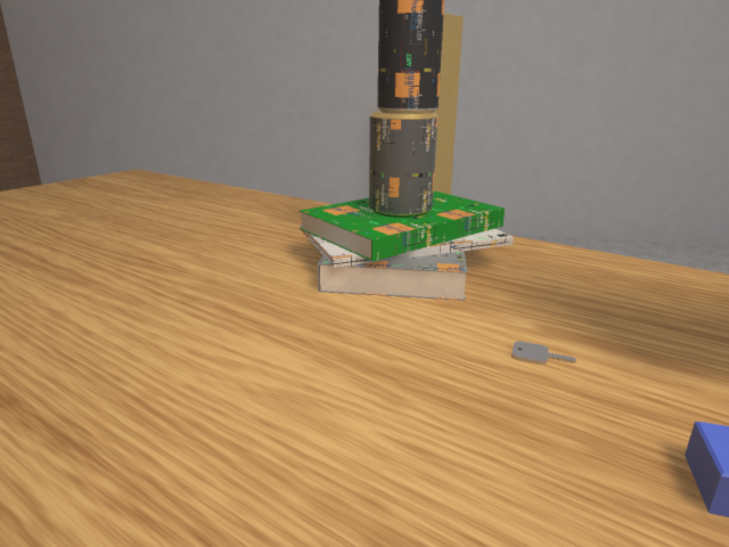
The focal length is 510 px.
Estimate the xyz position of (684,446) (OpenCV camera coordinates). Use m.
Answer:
(0.197, 0.106, 0.318)

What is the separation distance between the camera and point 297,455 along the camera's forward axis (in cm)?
30.5

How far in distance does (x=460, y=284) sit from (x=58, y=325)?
1.245 ft

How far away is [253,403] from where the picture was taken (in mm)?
351

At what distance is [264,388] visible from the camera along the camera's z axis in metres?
0.37

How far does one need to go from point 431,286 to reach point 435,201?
16.3 centimetres

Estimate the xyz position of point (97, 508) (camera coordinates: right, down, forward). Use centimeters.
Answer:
(-14.1, 12.4, 26.6)

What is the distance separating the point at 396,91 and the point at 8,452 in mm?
444

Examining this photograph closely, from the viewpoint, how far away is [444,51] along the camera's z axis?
220.7 cm

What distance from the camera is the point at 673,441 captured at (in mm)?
322

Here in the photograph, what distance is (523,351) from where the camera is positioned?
1.361ft

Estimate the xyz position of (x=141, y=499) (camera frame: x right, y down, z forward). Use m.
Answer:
(-0.120, 0.122, 0.272)

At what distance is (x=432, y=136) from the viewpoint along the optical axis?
0.54 meters

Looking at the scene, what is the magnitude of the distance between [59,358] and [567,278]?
19.81 inches

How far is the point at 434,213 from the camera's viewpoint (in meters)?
0.58

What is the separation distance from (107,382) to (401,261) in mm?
292

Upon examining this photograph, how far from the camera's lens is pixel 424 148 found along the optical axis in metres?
0.54
